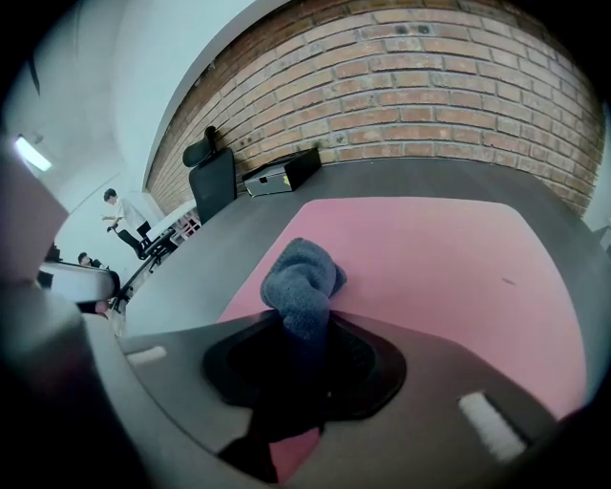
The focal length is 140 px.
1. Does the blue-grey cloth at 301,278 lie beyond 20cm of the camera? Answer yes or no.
no
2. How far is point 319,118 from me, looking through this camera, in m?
0.445m from the camera.
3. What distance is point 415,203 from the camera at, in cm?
21.0cm or so.
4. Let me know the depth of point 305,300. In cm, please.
About 8.4cm.
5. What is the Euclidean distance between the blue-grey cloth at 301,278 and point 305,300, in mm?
Roughly 20mm in a straight line.
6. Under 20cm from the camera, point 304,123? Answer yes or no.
no
